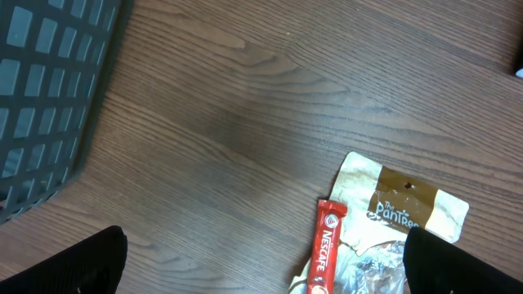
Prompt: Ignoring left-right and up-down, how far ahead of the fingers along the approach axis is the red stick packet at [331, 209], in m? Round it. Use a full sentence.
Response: The forward distance from the fingertips along the gripper's pointing direction to the red stick packet at [331, 209] is 0.18 m.

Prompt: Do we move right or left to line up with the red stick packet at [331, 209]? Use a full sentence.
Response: To line up with the red stick packet at [331, 209], the gripper must shift right.

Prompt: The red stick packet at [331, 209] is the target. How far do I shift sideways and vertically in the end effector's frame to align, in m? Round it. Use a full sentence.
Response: Aligning the claw with the red stick packet at [331, 209] in the tool frame takes 0.08 m to the right and 0.13 m down.

